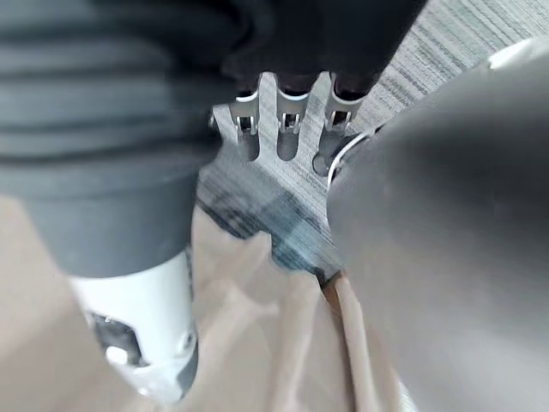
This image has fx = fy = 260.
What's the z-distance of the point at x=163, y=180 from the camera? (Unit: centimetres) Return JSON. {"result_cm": 4.8}
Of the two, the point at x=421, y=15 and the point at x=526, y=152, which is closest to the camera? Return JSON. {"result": "point at x=526, y=152"}
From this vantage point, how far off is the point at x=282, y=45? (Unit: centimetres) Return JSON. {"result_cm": 5.7}
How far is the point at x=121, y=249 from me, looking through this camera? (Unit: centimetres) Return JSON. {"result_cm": 5.1}
